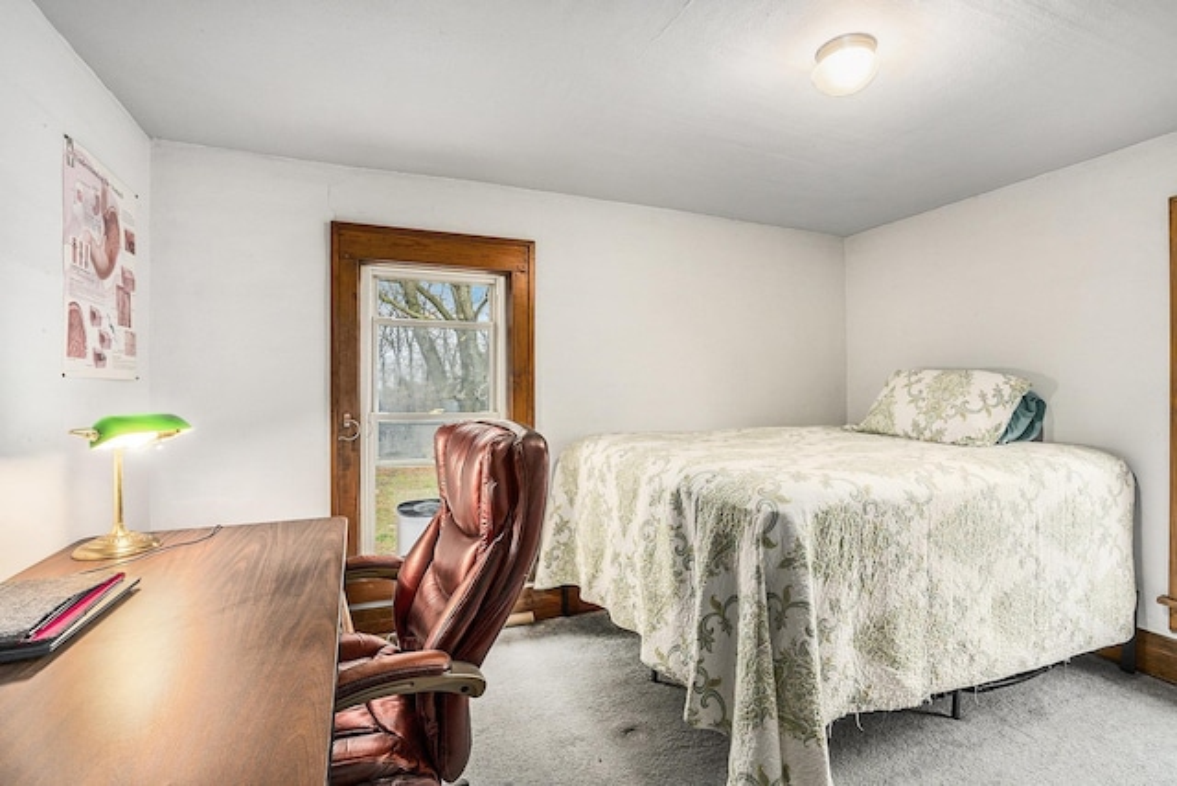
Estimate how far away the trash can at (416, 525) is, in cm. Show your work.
Edge pixels: (406, 500), (406, 555)
True span ≈ 28.1 cm
Apparent span = 555 - 500 = 55 px
Focal length ≈ 580 px
Depth = focal length * true span / apparent span = 580 * 28.1 / 55 = 296.3 cm
